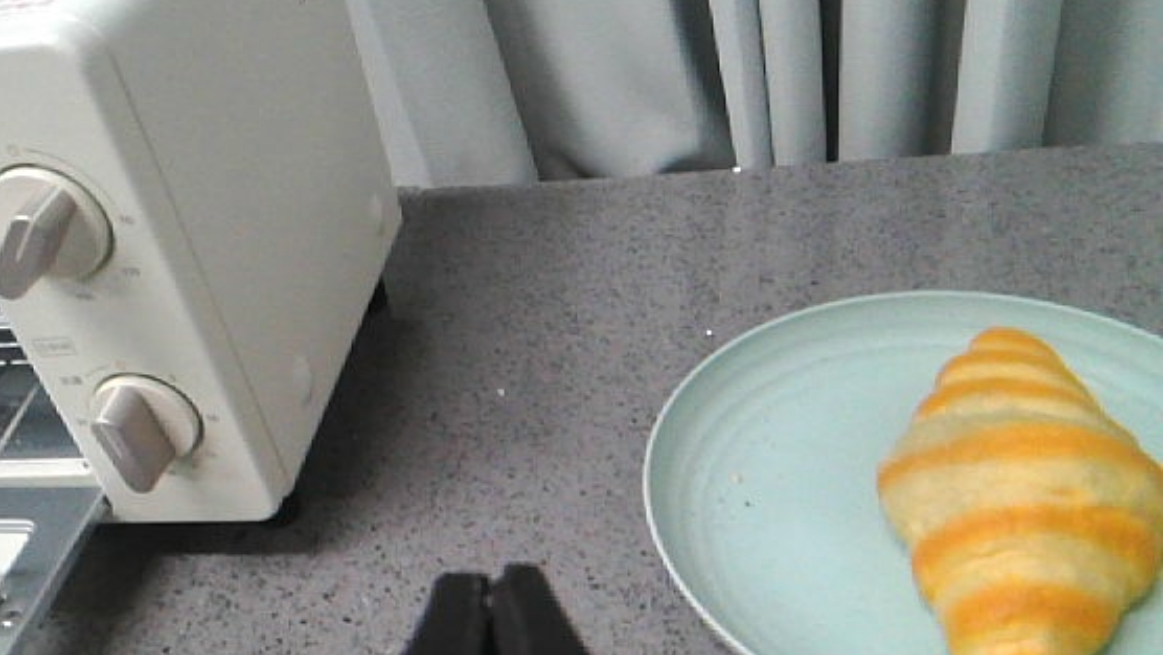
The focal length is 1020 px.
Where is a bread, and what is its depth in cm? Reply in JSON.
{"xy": [1019, 517], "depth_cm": 28.9}
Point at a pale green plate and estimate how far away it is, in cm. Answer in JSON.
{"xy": [789, 494], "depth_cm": 36.4}
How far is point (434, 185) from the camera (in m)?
0.614
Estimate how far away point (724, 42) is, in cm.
53.0
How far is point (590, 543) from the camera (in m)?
0.368
